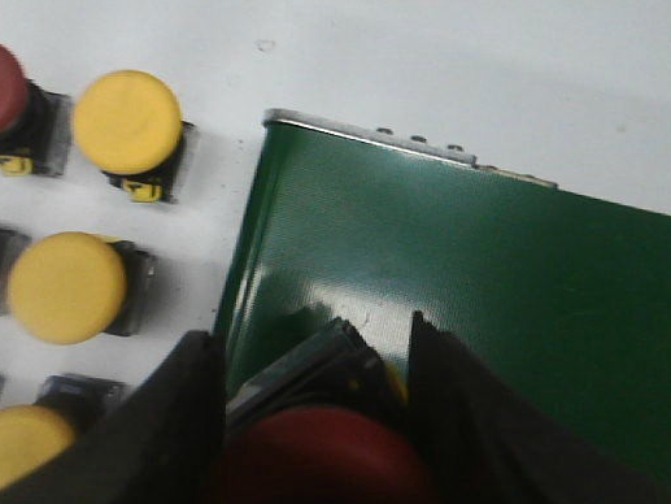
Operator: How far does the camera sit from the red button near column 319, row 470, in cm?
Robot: 9.2
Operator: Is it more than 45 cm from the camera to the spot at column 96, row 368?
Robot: No
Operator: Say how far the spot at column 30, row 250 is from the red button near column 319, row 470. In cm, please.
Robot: 16.7
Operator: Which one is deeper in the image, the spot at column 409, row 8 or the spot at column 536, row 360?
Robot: spot at column 409, row 8
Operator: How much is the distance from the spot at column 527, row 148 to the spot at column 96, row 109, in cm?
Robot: 19.9
